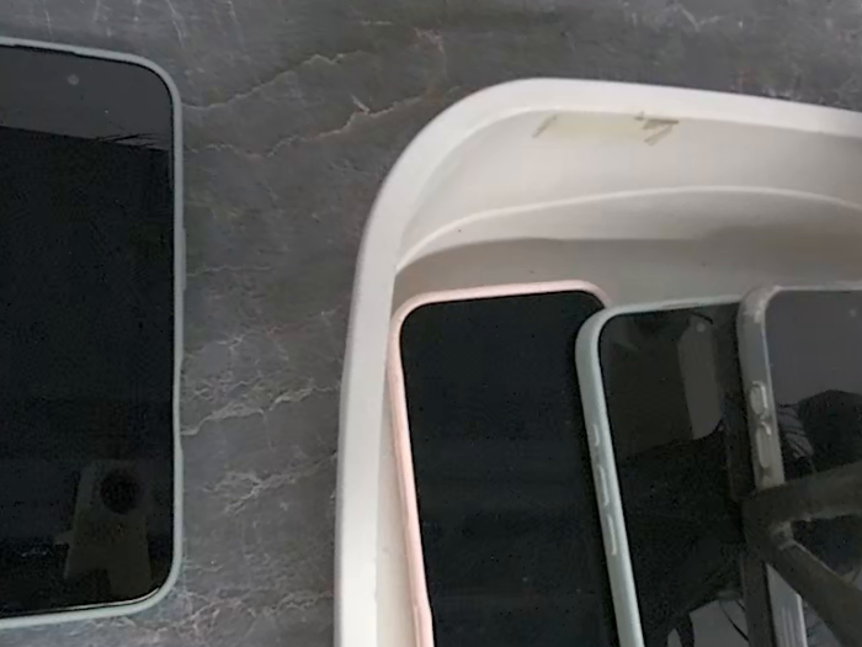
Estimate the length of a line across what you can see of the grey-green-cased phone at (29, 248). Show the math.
Real size ≈ 15.2 cm
Edge pixels: (19, 627), (35, 43)
Size in pixels = √((35 - 19)² + (627 - 43)²) = 584 px
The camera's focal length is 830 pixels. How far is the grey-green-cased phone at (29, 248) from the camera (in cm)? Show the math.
Depth = focal length × real size / size in pixels = 830 × 15.2 / 584 = 21.6 cm
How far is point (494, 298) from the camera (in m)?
0.258
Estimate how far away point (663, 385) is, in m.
0.259
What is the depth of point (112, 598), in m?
0.223
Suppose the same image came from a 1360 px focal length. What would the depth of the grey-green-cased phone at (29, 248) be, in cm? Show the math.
Depth = focal length × real size / size in pixels = 1360 × 15.2 / 584 = 35.4 cm
